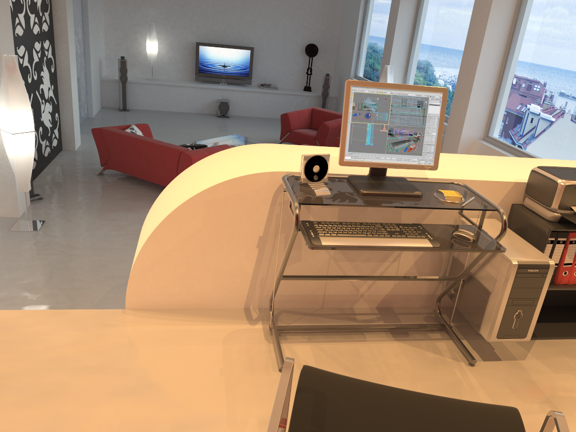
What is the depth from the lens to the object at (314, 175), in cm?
210.1
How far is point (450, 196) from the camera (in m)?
2.179
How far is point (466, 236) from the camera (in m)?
2.046
